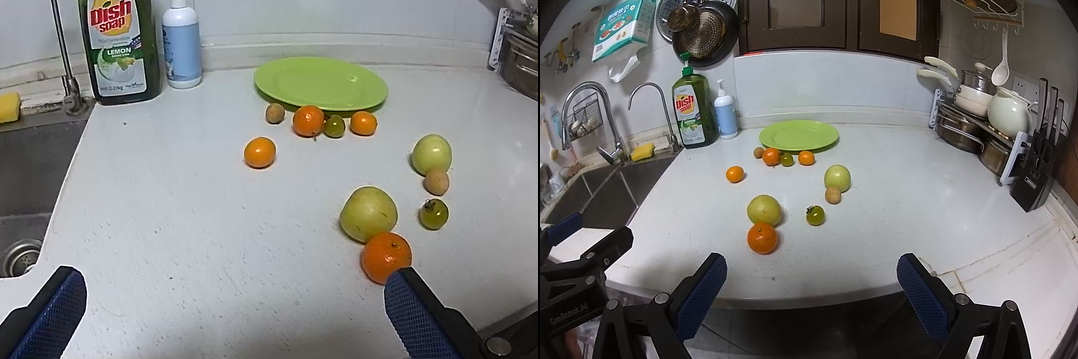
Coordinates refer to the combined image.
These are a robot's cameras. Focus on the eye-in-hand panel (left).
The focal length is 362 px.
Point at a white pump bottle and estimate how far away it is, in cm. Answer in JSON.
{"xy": [181, 41], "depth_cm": 55.3}
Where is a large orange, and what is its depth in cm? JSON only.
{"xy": [385, 257], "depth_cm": 26.0}
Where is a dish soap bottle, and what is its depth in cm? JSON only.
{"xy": [120, 44], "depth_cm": 50.3}
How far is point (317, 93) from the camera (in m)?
0.571
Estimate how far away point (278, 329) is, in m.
0.248
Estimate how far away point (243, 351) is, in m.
0.234
